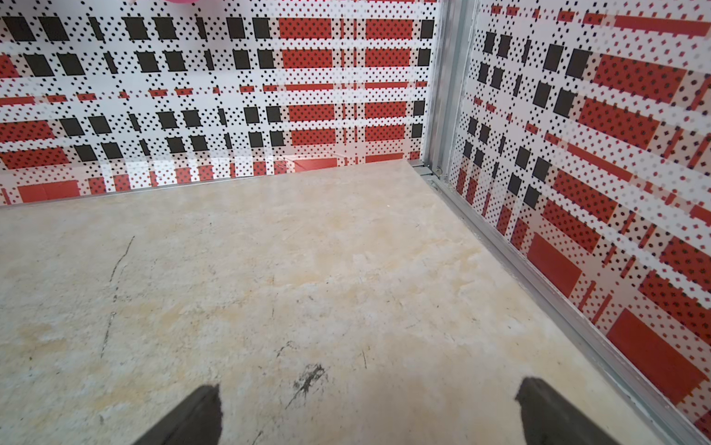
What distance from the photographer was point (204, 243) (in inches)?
13.35

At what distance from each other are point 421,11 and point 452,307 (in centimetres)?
38.8

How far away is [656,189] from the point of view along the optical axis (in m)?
0.25

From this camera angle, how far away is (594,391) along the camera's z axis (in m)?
0.21

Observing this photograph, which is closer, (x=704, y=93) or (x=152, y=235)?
(x=704, y=93)

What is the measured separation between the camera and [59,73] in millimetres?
389

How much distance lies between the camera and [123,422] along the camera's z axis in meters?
0.20

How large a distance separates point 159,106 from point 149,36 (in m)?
0.08

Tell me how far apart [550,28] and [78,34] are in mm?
526

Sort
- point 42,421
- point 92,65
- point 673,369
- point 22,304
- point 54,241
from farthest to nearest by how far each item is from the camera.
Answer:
1. point 92,65
2. point 54,241
3. point 22,304
4. point 673,369
5. point 42,421

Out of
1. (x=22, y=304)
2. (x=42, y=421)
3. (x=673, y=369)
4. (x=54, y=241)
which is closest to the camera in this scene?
(x=42, y=421)

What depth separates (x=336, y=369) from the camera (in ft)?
0.74

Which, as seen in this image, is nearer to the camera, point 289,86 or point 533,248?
point 533,248

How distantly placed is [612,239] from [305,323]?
29.1 cm

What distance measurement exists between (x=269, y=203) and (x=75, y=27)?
281mm

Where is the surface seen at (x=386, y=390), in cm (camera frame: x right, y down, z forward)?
(2.2, 10.9, 21.3)

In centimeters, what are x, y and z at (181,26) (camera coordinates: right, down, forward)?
(-21.2, -22.3, 39.5)

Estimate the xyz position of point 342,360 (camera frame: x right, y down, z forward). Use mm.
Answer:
(-9, 97, 231)

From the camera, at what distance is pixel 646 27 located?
240mm

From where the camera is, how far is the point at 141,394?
0.21 m

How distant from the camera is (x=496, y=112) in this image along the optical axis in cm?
41.5

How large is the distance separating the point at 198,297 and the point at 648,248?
392mm

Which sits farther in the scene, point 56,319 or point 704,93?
point 56,319
